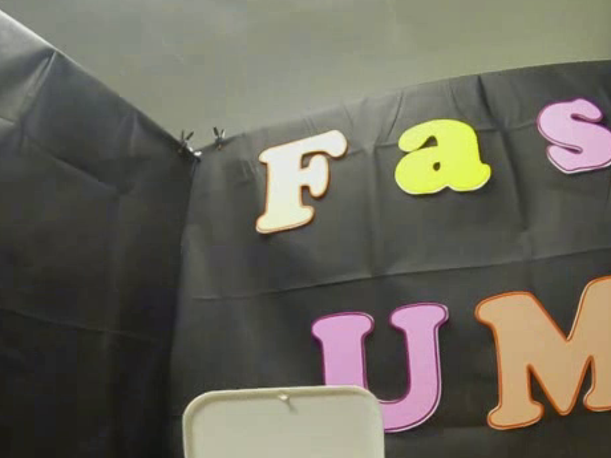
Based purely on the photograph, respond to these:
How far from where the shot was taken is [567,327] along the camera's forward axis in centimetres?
68.7

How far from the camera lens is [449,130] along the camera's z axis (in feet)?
3.29

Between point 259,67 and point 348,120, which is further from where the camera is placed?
point 259,67

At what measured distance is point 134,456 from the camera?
761mm

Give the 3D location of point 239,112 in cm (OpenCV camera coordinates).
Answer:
(-37.3, -77.6, 233.1)

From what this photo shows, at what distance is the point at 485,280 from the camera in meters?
0.80

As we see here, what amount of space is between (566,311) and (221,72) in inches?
85.13

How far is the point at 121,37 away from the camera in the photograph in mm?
1941

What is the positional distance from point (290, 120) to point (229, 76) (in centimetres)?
121.0

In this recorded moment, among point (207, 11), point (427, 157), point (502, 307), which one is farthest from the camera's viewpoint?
point (207, 11)

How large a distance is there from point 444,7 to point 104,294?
201.0 centimetres

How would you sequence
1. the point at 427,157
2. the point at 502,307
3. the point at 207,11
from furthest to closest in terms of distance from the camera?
1. the point at 207,11
2. the point at 427,157
3. the point at 502,307

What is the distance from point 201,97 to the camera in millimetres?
2361

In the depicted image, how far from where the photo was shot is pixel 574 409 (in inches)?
24.25

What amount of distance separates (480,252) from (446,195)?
177 millimetres

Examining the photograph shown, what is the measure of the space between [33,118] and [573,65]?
1.29 metres

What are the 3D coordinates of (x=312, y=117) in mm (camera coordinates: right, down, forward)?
(21, -387, 1239)

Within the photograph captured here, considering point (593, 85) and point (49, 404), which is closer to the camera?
point (49, 404)

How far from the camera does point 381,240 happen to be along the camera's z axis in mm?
954

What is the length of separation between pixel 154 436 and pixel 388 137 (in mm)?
1044

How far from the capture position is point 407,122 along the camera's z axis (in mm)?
1077

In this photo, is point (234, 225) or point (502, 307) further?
point (234, 225)

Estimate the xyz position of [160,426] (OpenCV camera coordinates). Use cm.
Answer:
(-36.7, 53.9, 88.4)
